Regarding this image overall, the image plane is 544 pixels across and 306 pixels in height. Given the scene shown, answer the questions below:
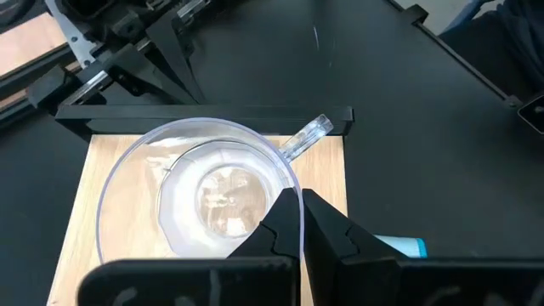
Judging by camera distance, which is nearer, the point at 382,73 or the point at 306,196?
the point at 306,196

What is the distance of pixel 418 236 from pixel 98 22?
1.249 feet

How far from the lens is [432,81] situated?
38.8cm

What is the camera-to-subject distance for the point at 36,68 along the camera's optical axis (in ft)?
1.39

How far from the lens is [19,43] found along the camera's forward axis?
447mm

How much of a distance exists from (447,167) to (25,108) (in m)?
0.60

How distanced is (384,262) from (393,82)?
40.1cm

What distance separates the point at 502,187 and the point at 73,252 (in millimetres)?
442

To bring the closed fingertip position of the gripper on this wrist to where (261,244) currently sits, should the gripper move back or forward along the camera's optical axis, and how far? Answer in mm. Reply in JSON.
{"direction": "back", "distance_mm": 46}

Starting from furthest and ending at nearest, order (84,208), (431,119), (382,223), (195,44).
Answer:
(195,44) → (431,119) → (382,223) → (84,208)

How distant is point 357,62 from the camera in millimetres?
407

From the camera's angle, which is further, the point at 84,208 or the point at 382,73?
the point at 382,73

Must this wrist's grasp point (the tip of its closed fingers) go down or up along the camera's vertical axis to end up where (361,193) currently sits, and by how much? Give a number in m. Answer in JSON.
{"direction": "down", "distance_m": 0.027}

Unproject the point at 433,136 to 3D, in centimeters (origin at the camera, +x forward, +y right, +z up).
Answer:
(35.9, 20.9, 2.6)

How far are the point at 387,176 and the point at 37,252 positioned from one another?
17.61 inches

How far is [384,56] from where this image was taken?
0.41m

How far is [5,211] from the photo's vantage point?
0.36 meters

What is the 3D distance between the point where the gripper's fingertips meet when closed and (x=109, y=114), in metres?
0.15

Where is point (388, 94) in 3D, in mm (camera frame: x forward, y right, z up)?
(385, 161, 86)

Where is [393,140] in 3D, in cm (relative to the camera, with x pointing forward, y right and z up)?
(36.1, 15.6, 2.0)

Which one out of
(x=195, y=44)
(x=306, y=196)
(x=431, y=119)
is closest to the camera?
(x=306, y=196)

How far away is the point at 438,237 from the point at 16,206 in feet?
1.75

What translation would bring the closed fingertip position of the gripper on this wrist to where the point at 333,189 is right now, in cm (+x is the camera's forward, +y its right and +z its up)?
(8.9, 3.3, -0.5)

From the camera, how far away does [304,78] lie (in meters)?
0.41

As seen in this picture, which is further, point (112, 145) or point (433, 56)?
point (433, 56)

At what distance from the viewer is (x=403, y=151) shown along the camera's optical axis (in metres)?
0.35

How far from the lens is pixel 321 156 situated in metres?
0.21
